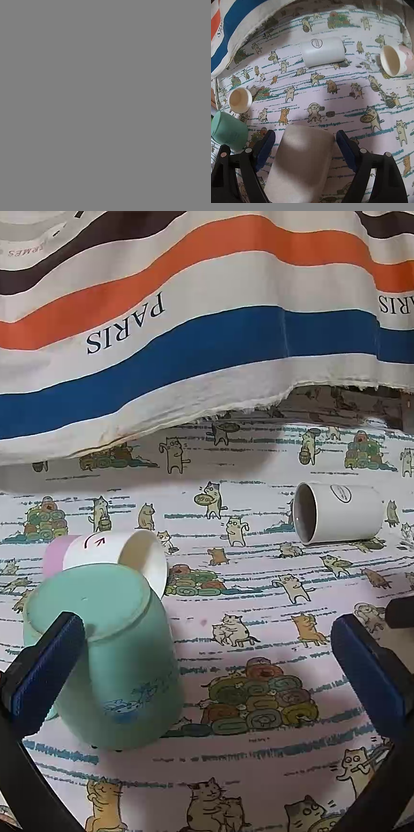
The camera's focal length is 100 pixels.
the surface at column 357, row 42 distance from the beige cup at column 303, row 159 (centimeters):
34.4
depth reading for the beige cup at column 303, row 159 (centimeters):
8.4
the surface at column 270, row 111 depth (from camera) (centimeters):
22.1
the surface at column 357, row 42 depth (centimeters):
25.0
